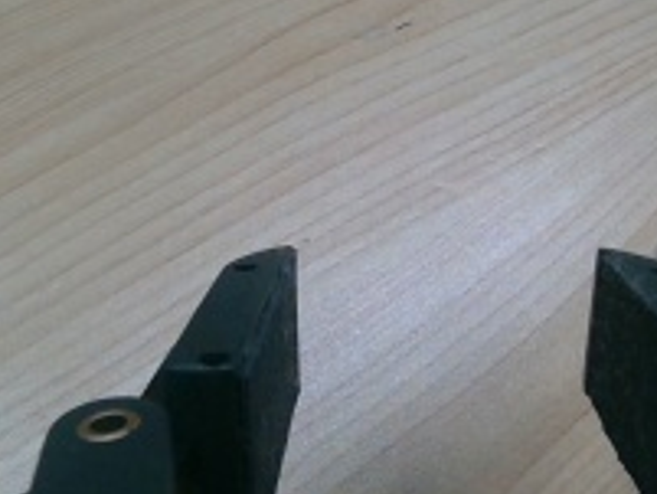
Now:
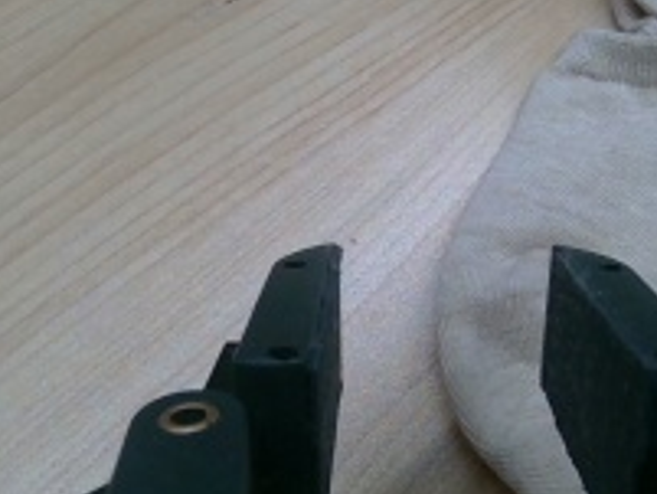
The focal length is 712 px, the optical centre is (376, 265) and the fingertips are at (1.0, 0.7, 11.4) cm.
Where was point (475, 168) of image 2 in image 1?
[639, 217]
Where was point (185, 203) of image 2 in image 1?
[363, 212]
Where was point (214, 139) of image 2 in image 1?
[388, 155]
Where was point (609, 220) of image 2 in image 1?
out of view
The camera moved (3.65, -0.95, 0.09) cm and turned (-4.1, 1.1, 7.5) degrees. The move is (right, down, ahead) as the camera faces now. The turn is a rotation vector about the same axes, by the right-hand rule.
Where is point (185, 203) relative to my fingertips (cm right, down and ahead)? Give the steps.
Match in image 1: (363, 212)
Lens distortion: small
Without the rotation = (363, 212) rotated by (4.1, -1.1, -7.5) degrees = (339, 164)
Parallax in x = 339 - 185 = 154 px
Pixels from centre = 339 - 376 = -37 px
Depth = (focal length * move right - pixels from centre * move ahead) / parallax = (712 * 3.65 - (-37) * 0.09) / 154 = (2598.8 - (-3.33)) / 154 = 2602.13 / 154 = 16.9 cm
Right of the camera = (x - centre x) * depth / focal length = (185 - 376) * 16.9 / 712 = -4.5 cm
Down from the camera = (y - centre y) * depth / focal length = (203 - 265) * 16.9 / 712 = -1.5 cm
Offset = (right, down, depth) - fingertips = (-4.5, -1.5, 16.9) - (1.0, 0.7, 11.4) = (-5.5, -2.2, 5.5) cm
Between the fingers? no
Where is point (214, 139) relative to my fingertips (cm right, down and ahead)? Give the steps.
Match in image 1: (388, 155)
Lens distortion: small
Without the rotation = (388, 155) rotated by (4.1, -1.1, -7.5) degrees = (356, 103)
Parallax in x = 356 - 214 = 142 px
Pixels from centre = 356 - 376 = -20 px
Depth = (focal length * move right - pixels from centre * move ahead) / parallax = (712 * 3.65 - (-20) * 0.09) / 142 = (2598.8 - (-1.8)) / 142 = 2600.6 / 142 = 18.3 cm
Right of the camera = (x - centre x) * depth / focal length = (214 - 376) * 18.3 / 712 = -4.2 cm
Down from the camera = (y - centre y) * depth / focal length = (139 - 265) * 18.3 / 712 = -3.2 cm
Offset = (right, down, depth) - fingertips = (-4.2, -3.2, 18.3) - (1.0, 0.7, 11.4) = (-5.2, -3.9, 6.9) cm
Between the fingers? no
